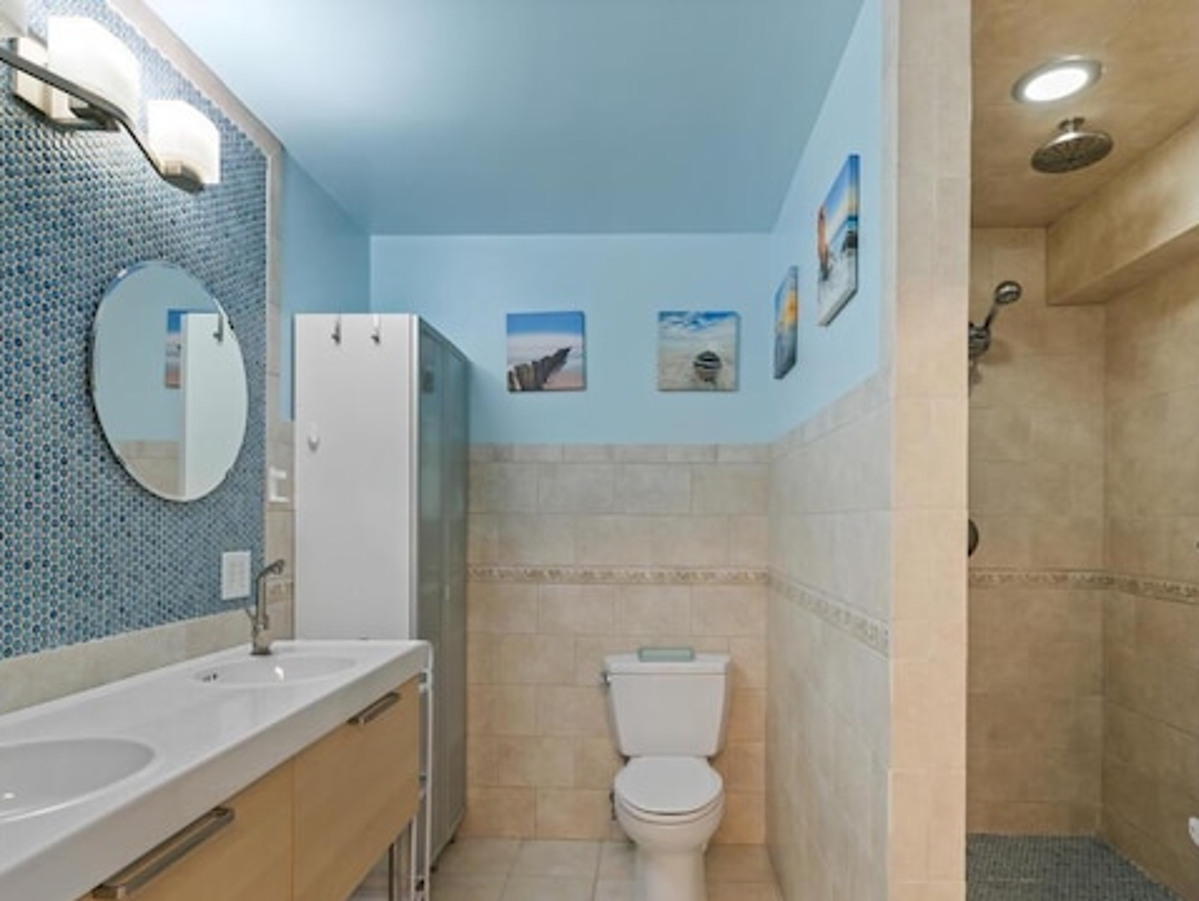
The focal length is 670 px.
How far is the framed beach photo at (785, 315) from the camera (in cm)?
231.6
